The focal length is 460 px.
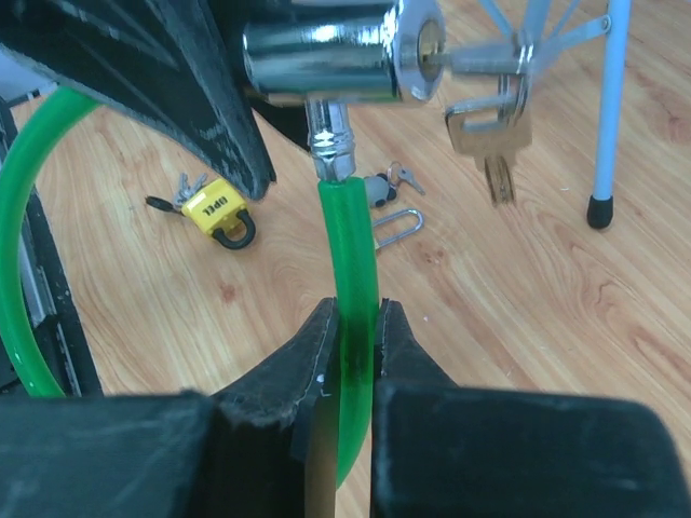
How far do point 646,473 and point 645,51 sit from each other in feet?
1.89

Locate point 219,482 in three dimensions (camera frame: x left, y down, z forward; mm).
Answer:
(10, 19, 39)

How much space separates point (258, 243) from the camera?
407mm

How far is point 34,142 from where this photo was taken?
14.9 cm

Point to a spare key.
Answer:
(497, 146)

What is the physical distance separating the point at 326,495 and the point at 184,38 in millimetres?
97

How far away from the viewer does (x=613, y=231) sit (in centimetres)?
37.2

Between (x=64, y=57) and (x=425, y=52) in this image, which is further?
(x=64, y=57)

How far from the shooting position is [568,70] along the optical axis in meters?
0.47

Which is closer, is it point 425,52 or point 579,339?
point 425,52

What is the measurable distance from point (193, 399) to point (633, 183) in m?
0.45

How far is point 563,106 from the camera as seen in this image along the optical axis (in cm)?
44.2

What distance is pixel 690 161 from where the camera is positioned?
39.6 centimetres

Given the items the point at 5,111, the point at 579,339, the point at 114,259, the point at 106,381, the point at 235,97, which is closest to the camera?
the point at 235,97

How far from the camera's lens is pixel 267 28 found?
0.10 metres

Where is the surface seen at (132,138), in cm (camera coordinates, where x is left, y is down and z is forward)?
(21.8, -12.4, 48.6)

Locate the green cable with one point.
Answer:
(349, 237)

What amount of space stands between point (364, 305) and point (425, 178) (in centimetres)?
31.7

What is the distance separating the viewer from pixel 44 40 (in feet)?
0.39
